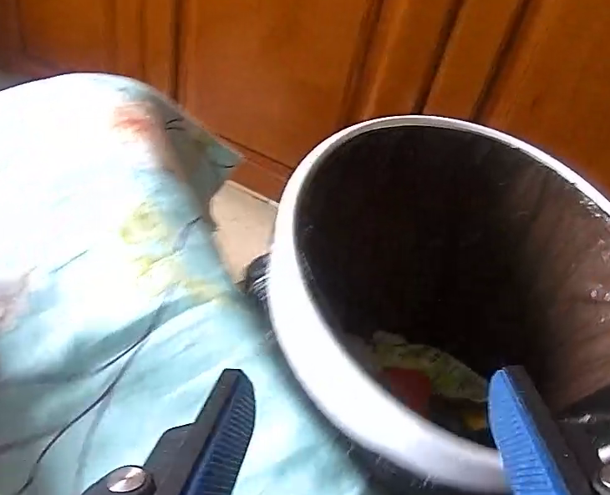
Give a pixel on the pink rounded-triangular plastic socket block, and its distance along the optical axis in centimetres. No pink rounded-triangular plastic socket block in view, so I can't say.
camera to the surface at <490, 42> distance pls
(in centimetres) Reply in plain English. The surface at <490, 42> lies at roughly 46.5 centimetres from the camera.
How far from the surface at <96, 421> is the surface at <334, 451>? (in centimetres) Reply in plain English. The 3D distance between the surface at <334, 451> and the surface at <96, 421> comes to 8.4 centimetres.
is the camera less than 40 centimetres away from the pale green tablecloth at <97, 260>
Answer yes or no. Yes.
